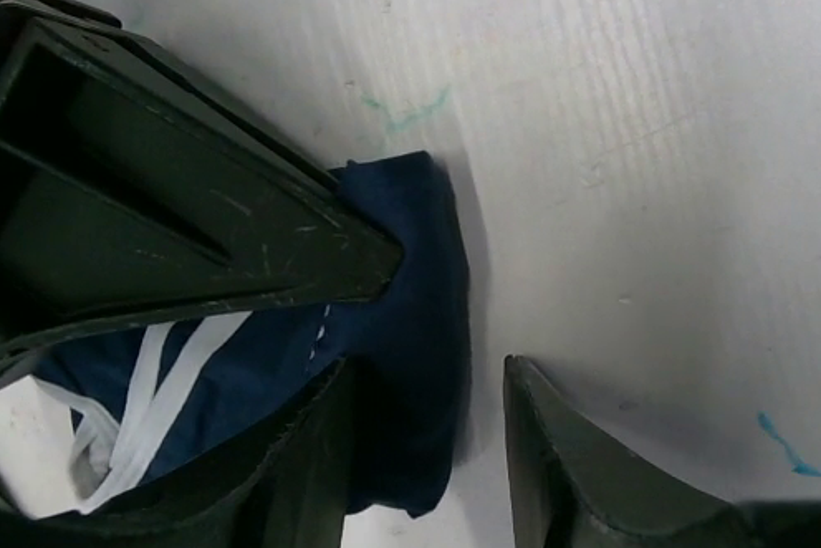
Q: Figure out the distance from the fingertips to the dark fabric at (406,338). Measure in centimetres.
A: 1.1 centimetres
